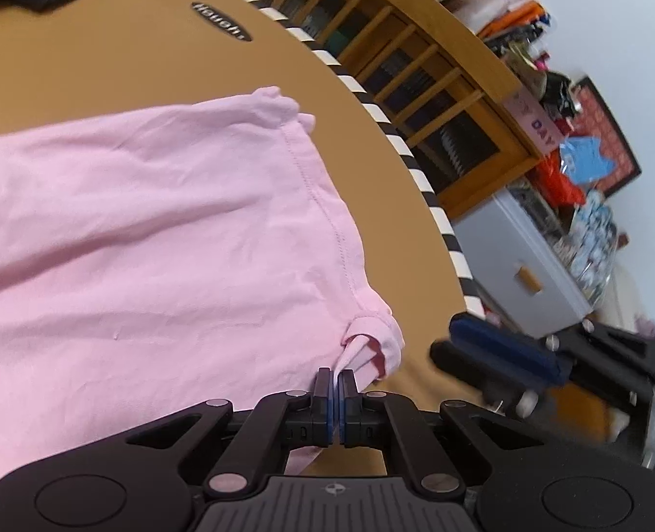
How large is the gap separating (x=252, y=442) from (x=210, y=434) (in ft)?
0.041

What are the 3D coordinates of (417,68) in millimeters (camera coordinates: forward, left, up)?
(575, -158, 360)

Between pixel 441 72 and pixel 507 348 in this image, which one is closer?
pixel 507 348

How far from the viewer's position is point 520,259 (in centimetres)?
85.4

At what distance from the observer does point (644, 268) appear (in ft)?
3.695

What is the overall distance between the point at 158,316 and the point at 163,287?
12 millimetres

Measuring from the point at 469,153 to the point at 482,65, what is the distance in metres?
0.226

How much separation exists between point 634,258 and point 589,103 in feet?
2.450

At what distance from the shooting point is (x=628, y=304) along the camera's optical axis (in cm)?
103.7

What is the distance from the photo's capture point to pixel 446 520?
4.5 cm

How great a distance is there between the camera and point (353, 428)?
96 millimetres

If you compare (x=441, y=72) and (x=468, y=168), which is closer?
(x=441, y=72)

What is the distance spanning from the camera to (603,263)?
0.955 meters

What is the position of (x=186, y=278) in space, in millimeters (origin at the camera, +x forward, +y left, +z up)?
(141, 57, -5)

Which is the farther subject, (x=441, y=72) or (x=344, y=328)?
(x=441, y=72)

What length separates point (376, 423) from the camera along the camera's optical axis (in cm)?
9.5

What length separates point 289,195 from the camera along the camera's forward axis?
0.196 meters
